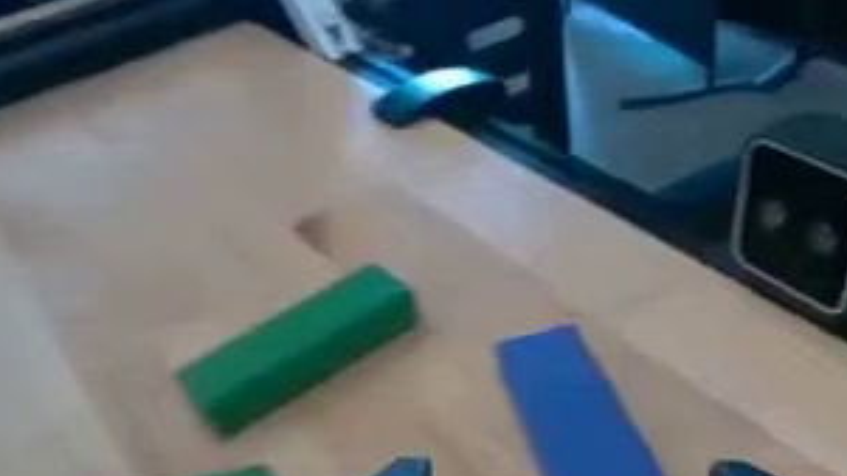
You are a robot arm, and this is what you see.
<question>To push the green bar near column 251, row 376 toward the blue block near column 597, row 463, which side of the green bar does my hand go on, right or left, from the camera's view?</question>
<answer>left</answer>
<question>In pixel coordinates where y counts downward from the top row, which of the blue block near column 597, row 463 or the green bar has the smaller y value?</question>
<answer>the green bar</answer>
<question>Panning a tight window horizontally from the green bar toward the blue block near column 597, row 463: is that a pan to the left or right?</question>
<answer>right</answer>
